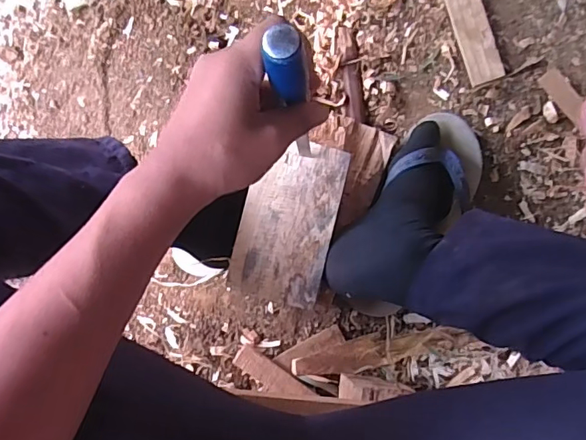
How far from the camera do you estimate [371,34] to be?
60.8 cm

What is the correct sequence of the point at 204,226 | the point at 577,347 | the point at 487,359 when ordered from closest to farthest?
the point at 577,347 < the point at 204,226 < the point at 487,359

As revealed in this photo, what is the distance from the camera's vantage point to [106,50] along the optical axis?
2.149ft

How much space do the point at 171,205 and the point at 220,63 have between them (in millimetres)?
86

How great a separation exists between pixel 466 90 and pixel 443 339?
0.960 feet

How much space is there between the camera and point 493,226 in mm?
450

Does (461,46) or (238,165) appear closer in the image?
(238,165)

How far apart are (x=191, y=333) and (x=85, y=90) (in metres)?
0.352

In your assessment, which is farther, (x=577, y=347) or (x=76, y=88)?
(x=76, y=88)

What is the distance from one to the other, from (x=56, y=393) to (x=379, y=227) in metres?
0.314

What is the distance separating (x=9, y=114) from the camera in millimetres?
707

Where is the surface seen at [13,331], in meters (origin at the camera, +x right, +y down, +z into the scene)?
(-0.129, 0.051, 0.231)

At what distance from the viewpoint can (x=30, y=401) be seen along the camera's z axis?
0.224 m

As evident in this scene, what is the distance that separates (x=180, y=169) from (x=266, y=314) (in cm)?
35.0

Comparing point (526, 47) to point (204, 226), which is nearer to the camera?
point (204, 226)

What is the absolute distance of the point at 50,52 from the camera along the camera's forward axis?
2.247 ft

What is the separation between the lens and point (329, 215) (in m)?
0.491

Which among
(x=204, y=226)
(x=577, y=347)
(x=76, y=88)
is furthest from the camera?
(x=76, y=88)

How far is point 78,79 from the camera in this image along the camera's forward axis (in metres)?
0.670

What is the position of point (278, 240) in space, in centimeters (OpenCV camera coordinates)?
(-1.5, 2.1, 49.5)

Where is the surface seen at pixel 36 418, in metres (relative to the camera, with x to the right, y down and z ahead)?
(-0.116, 0.090, 0.227)

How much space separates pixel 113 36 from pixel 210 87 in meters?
0.441

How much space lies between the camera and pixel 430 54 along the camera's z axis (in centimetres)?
60.7
